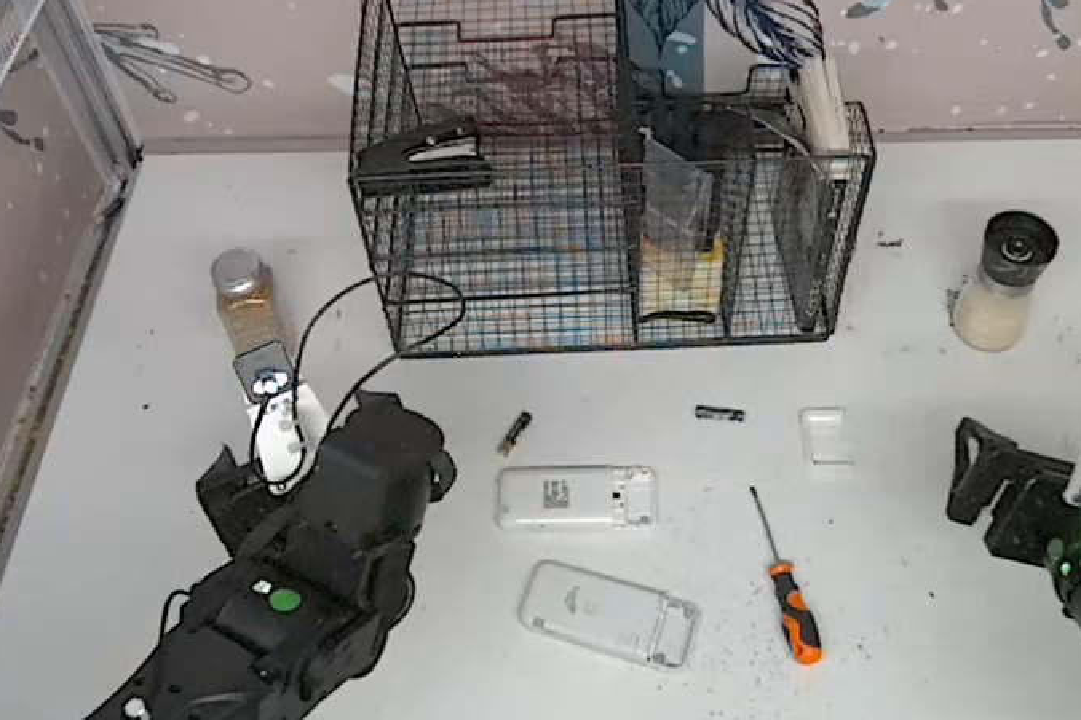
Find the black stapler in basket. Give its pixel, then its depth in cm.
(427, 160), 90.2 cm
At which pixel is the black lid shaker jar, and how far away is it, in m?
(1016, 248), 0.992 m
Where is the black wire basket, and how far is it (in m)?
(500, 178), 0.890 m
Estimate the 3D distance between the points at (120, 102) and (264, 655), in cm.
83.6
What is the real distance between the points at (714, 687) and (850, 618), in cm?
12.1
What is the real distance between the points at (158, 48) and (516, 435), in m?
0.561
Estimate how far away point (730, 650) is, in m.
0.888
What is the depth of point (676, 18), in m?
1.174
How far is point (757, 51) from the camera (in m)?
1.211
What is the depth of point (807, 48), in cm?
120.9
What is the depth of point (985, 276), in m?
1.009
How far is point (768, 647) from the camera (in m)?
0.888
